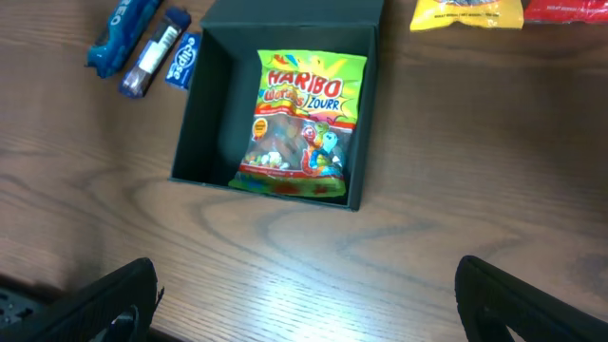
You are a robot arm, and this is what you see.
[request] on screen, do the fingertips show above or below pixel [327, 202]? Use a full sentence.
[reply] The fingertips appear below pixel [327, 202] in the image.
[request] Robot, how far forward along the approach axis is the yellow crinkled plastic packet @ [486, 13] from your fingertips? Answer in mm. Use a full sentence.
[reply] Along where the gripper points, the separation between its tips and the yellow crinkled plastic packet @ [486, 13] is 294 millimetres.
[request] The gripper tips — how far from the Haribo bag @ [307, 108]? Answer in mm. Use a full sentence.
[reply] Measured from the fingertips, the Haribo bag @ [307, 108] is 293 millimetres away.
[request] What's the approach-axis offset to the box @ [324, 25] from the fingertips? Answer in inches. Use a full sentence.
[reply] The fingertips would draw even with the box @ [324, 25] after a forward move of 10.7 inches.
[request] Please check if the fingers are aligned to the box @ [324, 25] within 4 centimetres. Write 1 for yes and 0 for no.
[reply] 0
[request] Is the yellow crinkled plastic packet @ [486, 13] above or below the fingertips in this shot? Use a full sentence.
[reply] In the shot, the yellow crinkled plastic packet @ [486, 13] is above the fingertips.
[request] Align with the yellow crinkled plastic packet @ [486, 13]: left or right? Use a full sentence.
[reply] To reach the yellow crinkled plastic packet @ [486, 13], the hand has to go right.
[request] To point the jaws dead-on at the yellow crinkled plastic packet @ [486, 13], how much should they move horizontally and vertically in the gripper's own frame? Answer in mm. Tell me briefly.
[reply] Move the gripper 196 millimetres right and 87 millimetres up.
